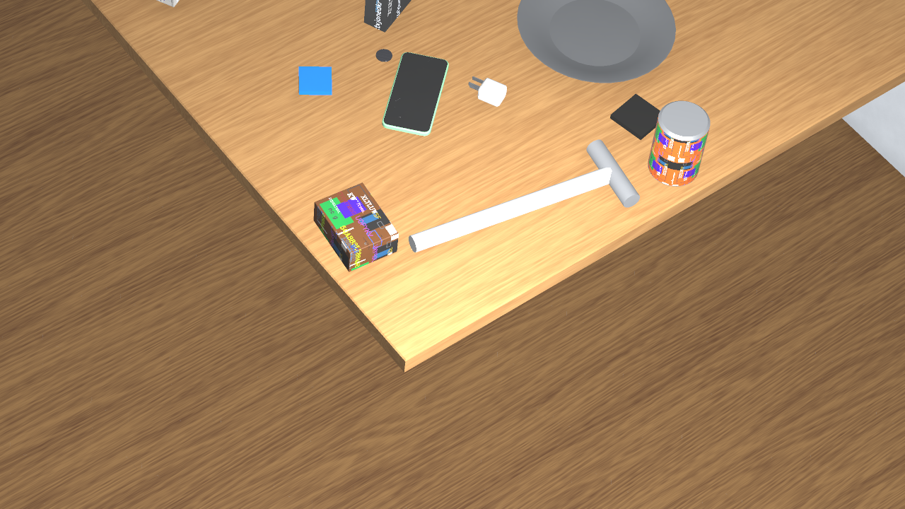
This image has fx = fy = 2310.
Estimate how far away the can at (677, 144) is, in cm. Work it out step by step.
True size: about 12.4 cm
Opposite edges: (668, 184), (688, 102)
Size in pixels = sqrt((688 - 668)^2 + (184 - 102)^2) = 84 px
Depth = focal length * true size / size in pixels = 2310 * 12.4 / 84 = 341.0 cm
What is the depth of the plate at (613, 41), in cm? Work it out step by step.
True size: about 22.6 cm
Opposite edges: (524, 41), (674, 41)
Size in pixels = 674 - 524 = 150 px
Depth = focal length * true size / size in pixels = 2310 * 22.6 / 150 = 348.0 cm
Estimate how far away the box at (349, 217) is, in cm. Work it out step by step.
True size: about 11.1 cm
Opposite edges: (333, 194), (378, 259)
Size in pixels = sqrt((378 - 333)^2 + (259 - 194)^2) = 79 px
Depth = focal length * true size / size in pixels = 2310 * 11.1 / 79 = 324.6 cm
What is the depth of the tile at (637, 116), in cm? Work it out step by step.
True size: about 5.8 cm
Opposite edges: (622, 105), (654, 128)
Size in pixels = sqrt((654 - 622)^2 + (128 - 105)^2) = 39 px
Depth = focal length * true size / size in pixels = 2310 * 5.8 / 39 = 343.5 cm
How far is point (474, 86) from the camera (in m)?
3.372
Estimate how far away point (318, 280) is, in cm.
429.6
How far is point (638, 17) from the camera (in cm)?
349.8
